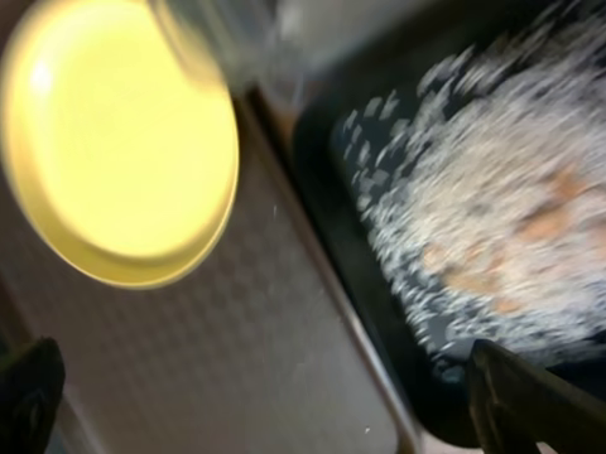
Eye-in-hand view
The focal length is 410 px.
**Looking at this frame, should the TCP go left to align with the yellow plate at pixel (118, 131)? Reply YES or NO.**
YES

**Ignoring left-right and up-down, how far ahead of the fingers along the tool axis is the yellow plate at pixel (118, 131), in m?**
0.202 meters

